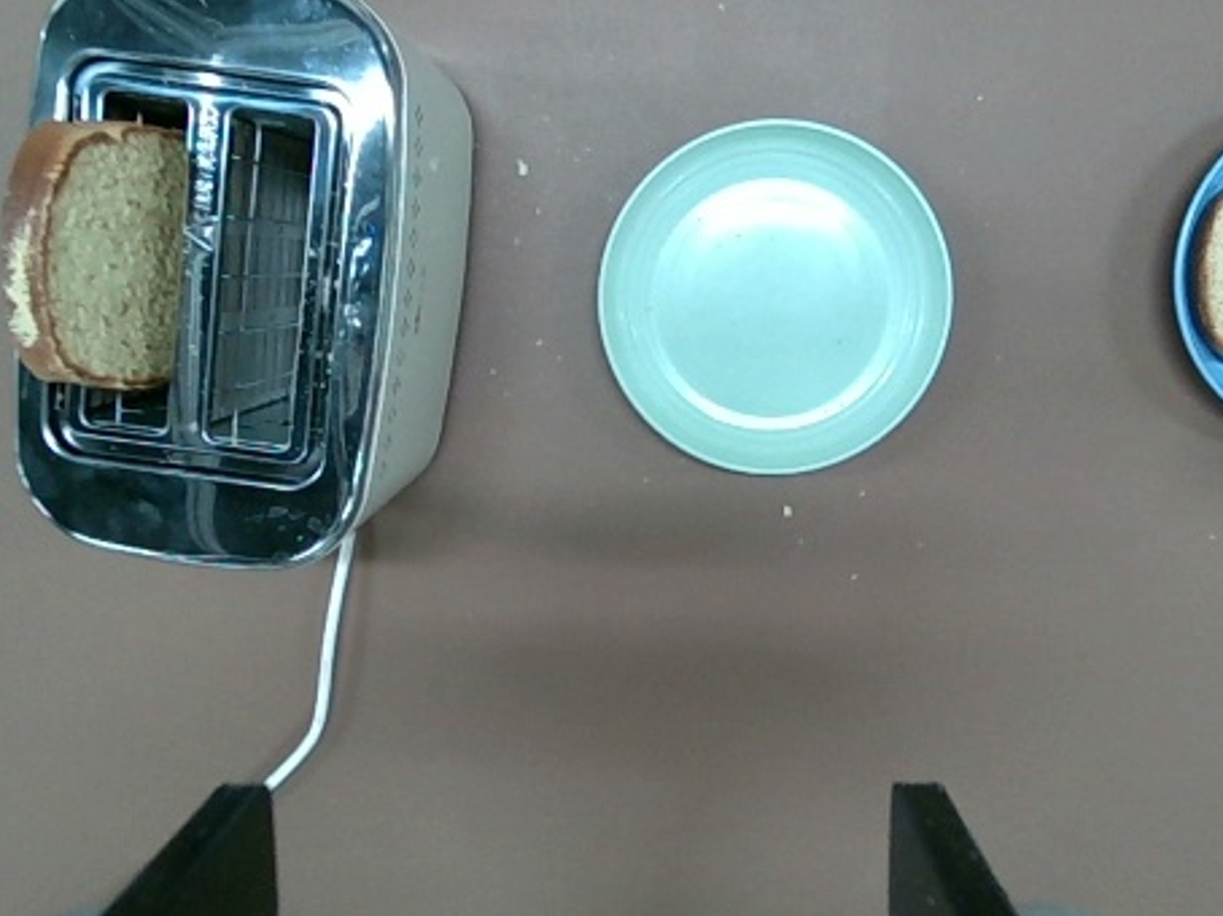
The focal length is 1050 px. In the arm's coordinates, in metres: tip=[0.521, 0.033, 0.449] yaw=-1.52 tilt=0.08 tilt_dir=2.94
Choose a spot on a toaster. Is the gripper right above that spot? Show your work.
Toaster: pixel (300, 410)
Going straight down, the gripper lands at: (650, 394)
Gap right in the picture ≈ -0.143 m
Gap up in the picture ≈ 0.020 m
Picture right, in the arm's axes = (cos(yaw), sin(yaw)) = (cos(-1.52), sin(-1.52)) = (0.051, -0.999)
Picture up, in the arm's axes = (-sin(yaw), cos(yaw)) = (0.999, 0.051)
Move = gap right × picture right + gap up × picture up = -0.143 × (0.051, -0.999) + 0.020 × (0.999, 0.051) = (0.013, 0.144) m
Goal = tip + move = (0.521, 0.033) + (0.013, 0.144) = (0.534, 0.177) m
Distance to move = √(0.013² + 0.144²) = 0.145 m
Lined up (within 0.02 m)? 0.145 ≥ 0.02, so no
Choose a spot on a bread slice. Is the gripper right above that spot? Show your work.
Bread slice: pixel (95, 198)
Going straight down, the gripper lands at: (650, 394)
Gap right in the picture ≈ -0.206 m
Gap up in the picture ≈ 0.109 m
Picture right, in the arm's axes = (cos(yaw), sin(yaw)) = (cos(-1.52), sin(-1.52)) = (0.051, -0.999)
Picture up, in the arm's axes = (-sin(yaw), cos(yaw)) = (0.999, 0.051)
Move = gap right × picture right + gap up × picture up = -0.206 × (0.051, -0.999) + 0.109 × (0.999, 0.051) = (0.098, 0.211) m
Goal = tip + move = (0.521, 0.033) + (0.098, 0.211) = (0.619, 0.244) m
Distance to move = √(0.098² + 0.211²) = 0.233 m
Lined up (within 0.02 m)? 0.233 ≥ 0.02, so no
